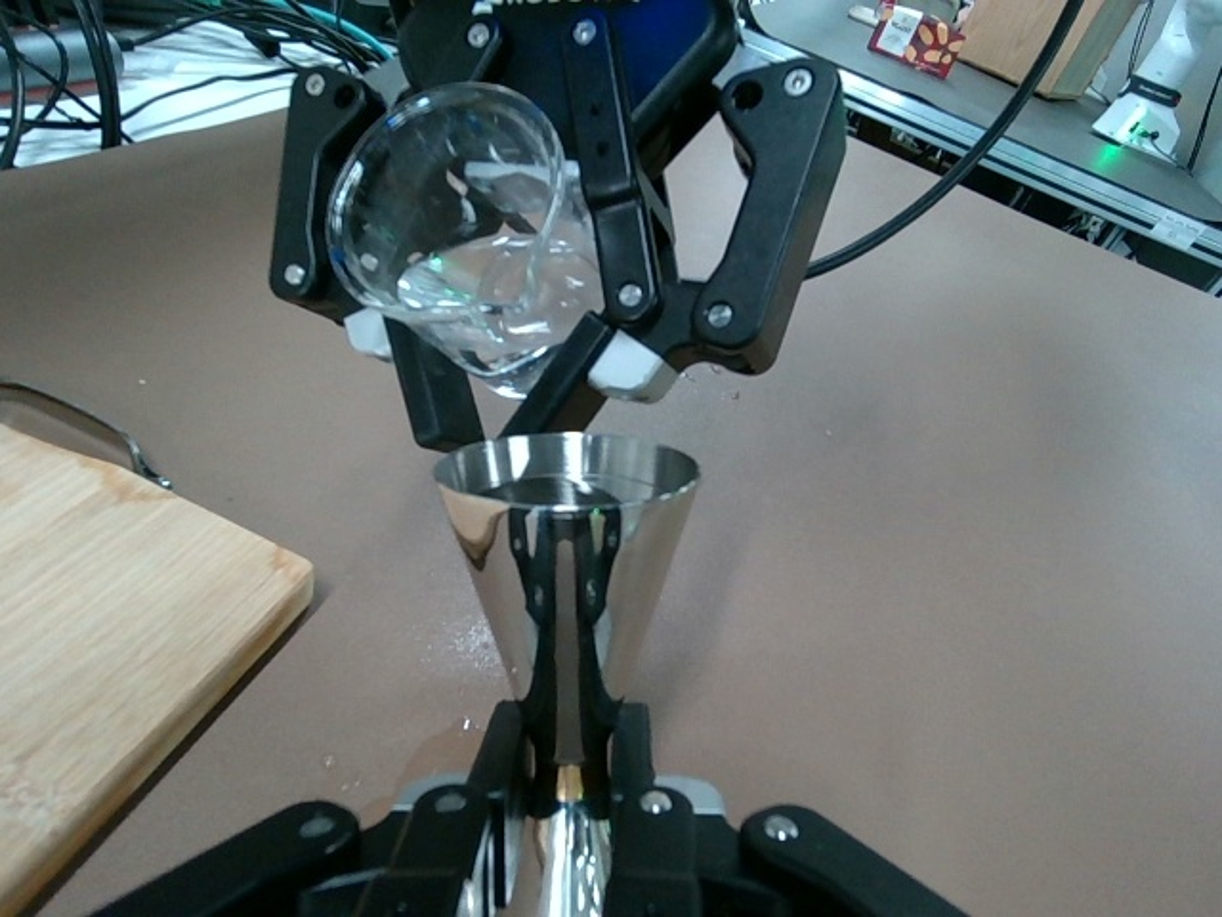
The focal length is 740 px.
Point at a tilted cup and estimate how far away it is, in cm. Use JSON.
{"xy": [459, 230], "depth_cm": 17.4}
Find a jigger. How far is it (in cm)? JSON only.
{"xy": [566, 554], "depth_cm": 11.7}
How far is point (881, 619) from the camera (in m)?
0.33
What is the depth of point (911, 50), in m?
1.90
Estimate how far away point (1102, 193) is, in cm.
150.3
